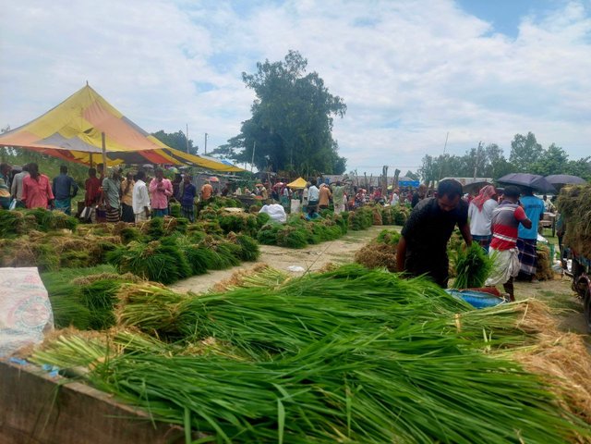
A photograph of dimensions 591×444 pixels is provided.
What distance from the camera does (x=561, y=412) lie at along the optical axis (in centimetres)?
144

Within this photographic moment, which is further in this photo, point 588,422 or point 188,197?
point 188,197

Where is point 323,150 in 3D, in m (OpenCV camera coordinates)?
(2.85, -7.23, 42.47)

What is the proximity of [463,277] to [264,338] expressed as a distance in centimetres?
248

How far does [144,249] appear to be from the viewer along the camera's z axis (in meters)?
5.96

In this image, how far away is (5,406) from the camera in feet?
5.88

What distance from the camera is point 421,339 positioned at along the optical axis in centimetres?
181

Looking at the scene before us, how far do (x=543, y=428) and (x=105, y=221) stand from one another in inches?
381

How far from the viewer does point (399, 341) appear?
1.76 metres

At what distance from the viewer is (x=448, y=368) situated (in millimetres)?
1552

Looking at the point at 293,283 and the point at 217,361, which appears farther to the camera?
the point at 293,283

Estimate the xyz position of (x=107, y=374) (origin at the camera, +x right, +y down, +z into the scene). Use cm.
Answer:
(-70, 57, 157)

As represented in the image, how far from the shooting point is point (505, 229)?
542cm

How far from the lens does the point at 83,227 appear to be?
304 inches

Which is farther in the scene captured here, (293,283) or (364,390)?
(293,283)

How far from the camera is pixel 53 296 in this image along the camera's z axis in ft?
10.1

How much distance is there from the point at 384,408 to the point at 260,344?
0.72 m

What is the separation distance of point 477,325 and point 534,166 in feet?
97.4

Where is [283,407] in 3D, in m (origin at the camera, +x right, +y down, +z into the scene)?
(-0.04, 0.58, 1.32)

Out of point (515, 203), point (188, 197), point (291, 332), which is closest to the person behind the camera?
point (291, 332)

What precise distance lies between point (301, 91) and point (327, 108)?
310 centimetres

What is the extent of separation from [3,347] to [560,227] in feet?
22.0

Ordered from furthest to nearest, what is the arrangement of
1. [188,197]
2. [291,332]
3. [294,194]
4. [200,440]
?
[294,194] → [188,197] → [291,332] → [200,440]
